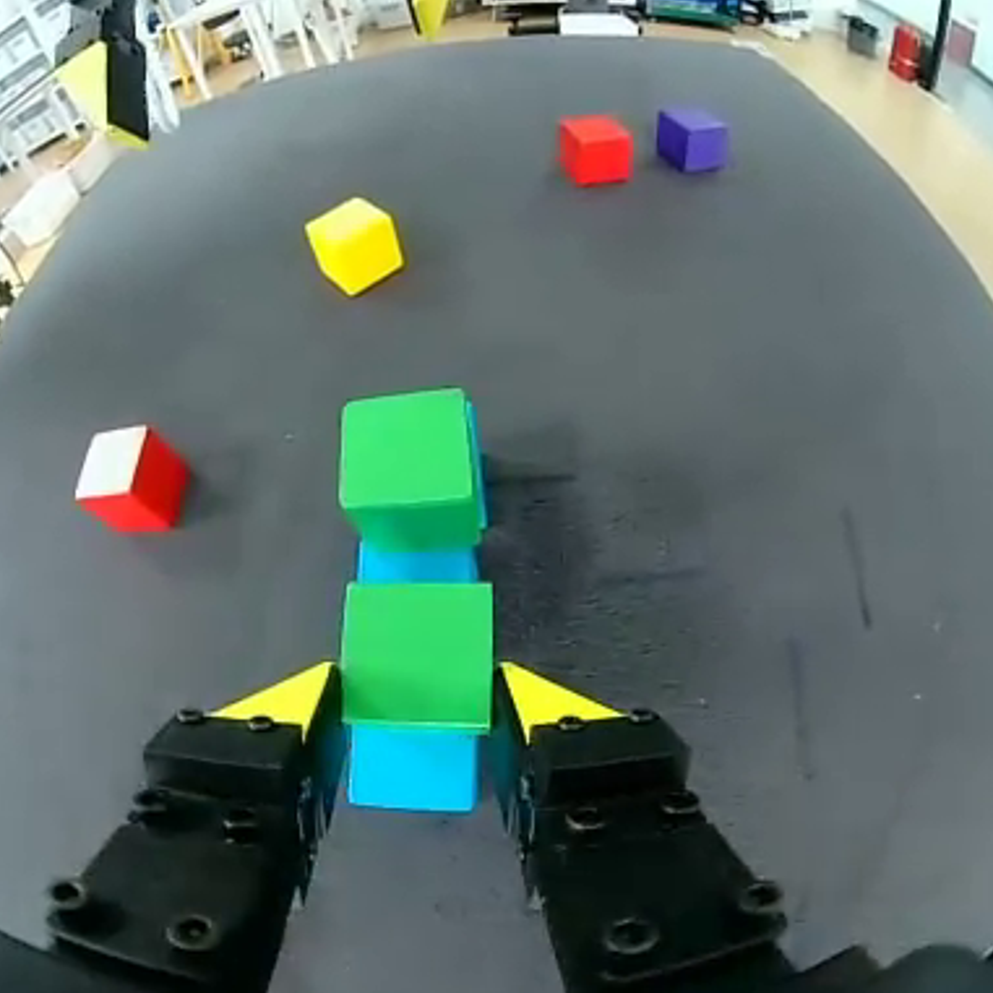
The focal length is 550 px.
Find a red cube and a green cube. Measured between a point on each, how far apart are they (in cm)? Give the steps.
Red cube: pixel (134, 478), depth ≈ 17.6 cm
Green cube: pixel (415, 660), depth ≈ 9.9 cm
Difference across the image ≈ 10.9 cm
Depth difference = 17.6 − 9.9 = 7.7 cm
Straight-line distance = √(difference across the image² + depth difference²) = √(10.9² + 7.7²) = 13.3 cm
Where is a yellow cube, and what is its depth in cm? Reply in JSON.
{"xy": [353, 241], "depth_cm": 22.6}
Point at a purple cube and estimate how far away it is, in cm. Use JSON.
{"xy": [689, 136], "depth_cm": 24.1}
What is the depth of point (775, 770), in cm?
12.2
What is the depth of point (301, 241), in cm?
27.8
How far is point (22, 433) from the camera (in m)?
0.25
